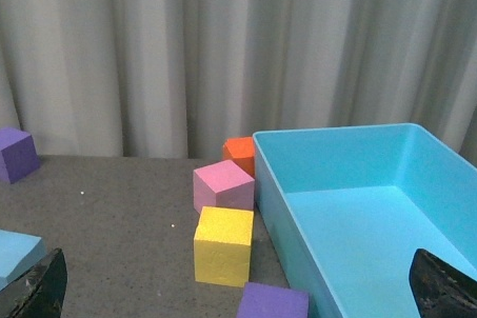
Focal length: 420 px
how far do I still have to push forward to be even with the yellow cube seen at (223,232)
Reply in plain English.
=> The yellow cube seen at (223,232) is 268 mm ahead.
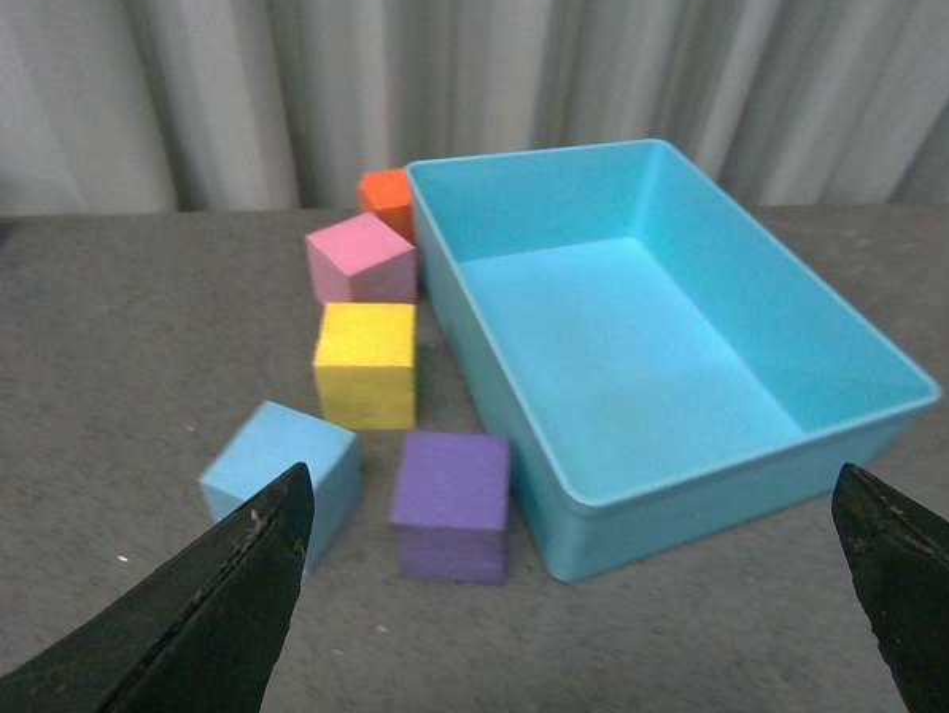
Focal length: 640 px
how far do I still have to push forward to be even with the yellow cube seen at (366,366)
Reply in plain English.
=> The yellow cube seen at (366,366) is 242 mm ahead.
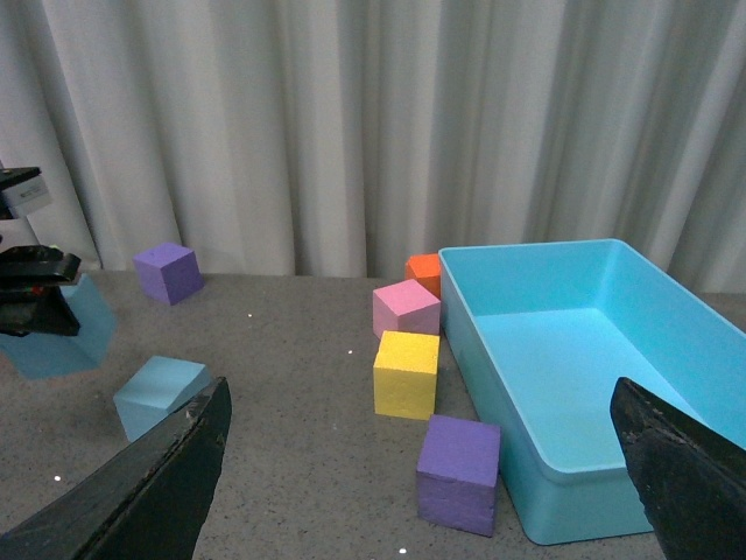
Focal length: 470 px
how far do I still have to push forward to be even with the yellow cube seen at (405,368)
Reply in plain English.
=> The yellow cube seen at (405,368) is 254 mm ahead.
